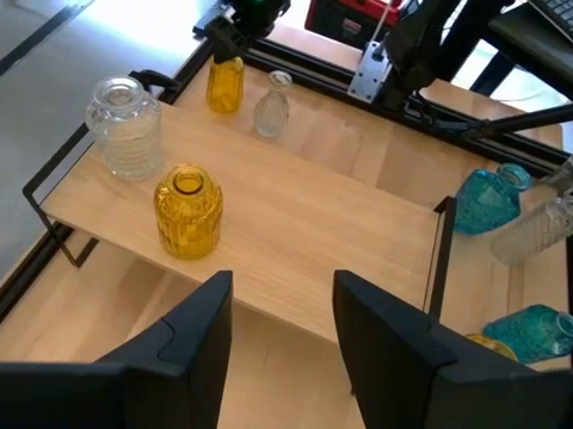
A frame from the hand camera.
Query: Does the amber vase seen at (188, 192) fit in 12 centimeters of space side to side? (yes/no)
Result: Yes.
Query: What's the length of the vector from the amber vase seen at (188, 192) to the small teal vase seen at (490, 190)? (in cm)
Result: 45.6
Query: I need to know which is nearer the camera, the amber vase seen at (188, 192) or the small teal vase seen at (490, 190).
Result: amber vase
